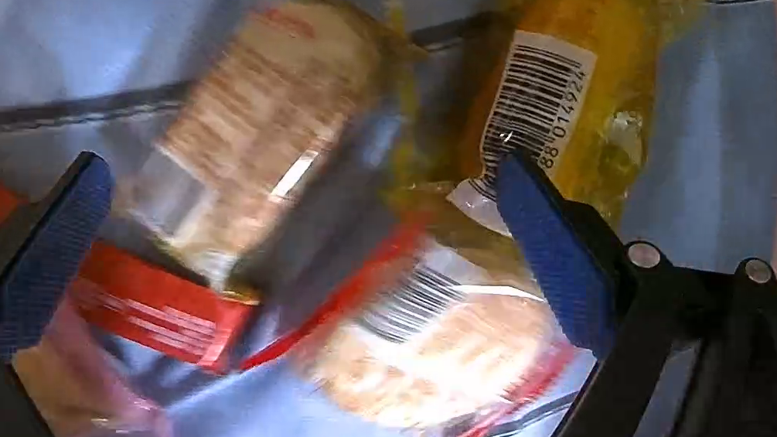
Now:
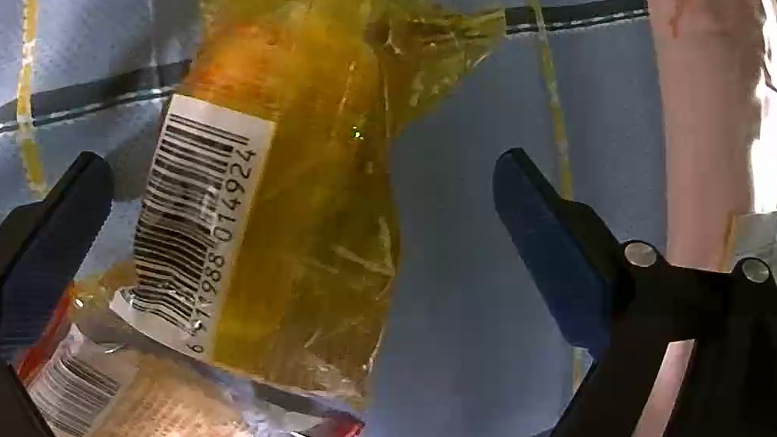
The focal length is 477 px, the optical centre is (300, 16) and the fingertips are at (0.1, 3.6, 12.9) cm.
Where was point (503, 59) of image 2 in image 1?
[702, 22]
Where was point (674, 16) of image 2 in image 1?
out of view
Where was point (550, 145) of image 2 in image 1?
[715, 93]
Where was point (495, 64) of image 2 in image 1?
[698, 25]
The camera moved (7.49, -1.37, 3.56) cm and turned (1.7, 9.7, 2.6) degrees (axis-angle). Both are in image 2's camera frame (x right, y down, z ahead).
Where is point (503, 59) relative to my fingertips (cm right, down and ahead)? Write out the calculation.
Match in image 1: (702, 22)
Lens distortion: too large to triangulate
Depth by eye ≈ 14.6 cm
Right of the camera ≈ 6.7 cm
Down from the camera ≈ 1.4 cm
From the fingertips = (right, down, depth) - fingertips = (6.7, 1.4, 14.6) - (0.1, 3.6, 12.9) = (6.6, -2.2, 1.7) cm
Between the fingers? no
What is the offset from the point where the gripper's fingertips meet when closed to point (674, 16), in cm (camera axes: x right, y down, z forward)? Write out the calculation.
Match in image 1: out of view, so can't triangulate
Depth by eye ≈ 16.9 cm
Right of the camera ≈ 17.2 cm
Down from the camera ≈ 0.0 cm
From the fingertips = (right, down, depth) - fingertips = (17.2, 0.0, 16.9) - (0.1, 3.6, 12.9) = (17.1, -3.6, 4.0) cm
Between the fingers? no
